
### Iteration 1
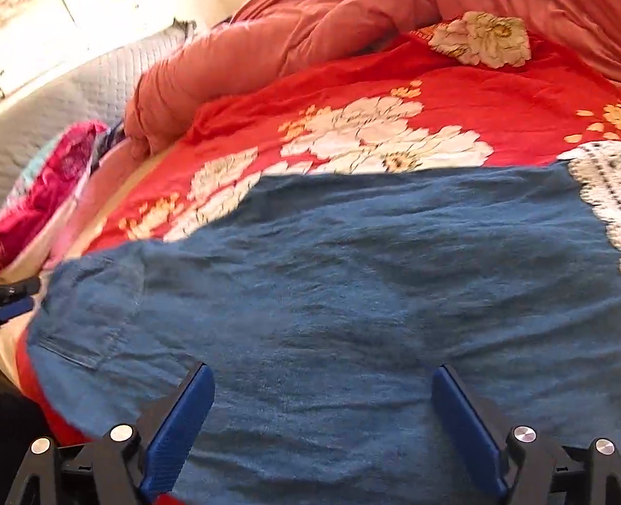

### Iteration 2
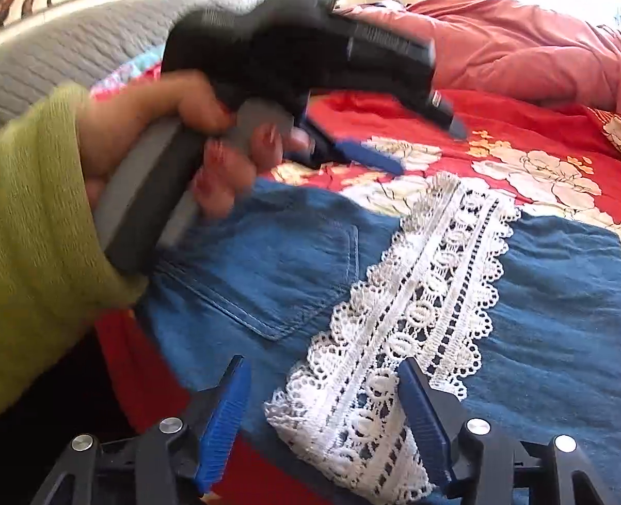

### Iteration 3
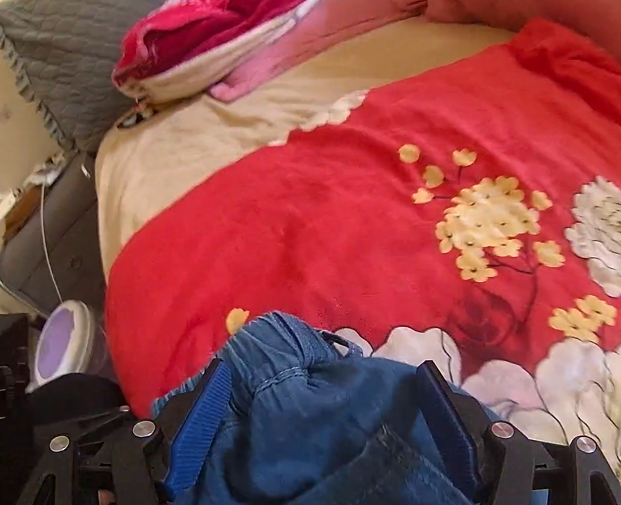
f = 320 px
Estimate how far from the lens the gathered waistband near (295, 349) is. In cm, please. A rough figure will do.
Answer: 12 cm.
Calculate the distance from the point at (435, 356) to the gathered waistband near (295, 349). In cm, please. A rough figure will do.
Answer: 8 cm.
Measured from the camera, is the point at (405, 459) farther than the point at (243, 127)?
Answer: No.
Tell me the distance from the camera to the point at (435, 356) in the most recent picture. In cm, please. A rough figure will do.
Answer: 15 cm.
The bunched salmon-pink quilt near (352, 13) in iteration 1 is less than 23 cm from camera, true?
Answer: No.
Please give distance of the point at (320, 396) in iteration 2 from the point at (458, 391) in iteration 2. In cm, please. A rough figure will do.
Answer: 6 cm.
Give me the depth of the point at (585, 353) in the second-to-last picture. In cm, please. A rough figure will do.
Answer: 11 cm.
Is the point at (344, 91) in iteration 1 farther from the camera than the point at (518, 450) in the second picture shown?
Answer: Yes.
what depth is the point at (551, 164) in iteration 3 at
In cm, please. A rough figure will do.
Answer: 19 cm.
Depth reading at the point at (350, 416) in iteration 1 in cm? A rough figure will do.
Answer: 11 cm.
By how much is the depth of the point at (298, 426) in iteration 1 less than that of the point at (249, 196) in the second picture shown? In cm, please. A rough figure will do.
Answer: 12 cm.
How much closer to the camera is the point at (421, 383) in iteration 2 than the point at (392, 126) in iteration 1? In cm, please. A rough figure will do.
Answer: 22 cm.
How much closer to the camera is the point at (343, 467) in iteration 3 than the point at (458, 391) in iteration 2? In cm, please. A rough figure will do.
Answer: 2 cm.
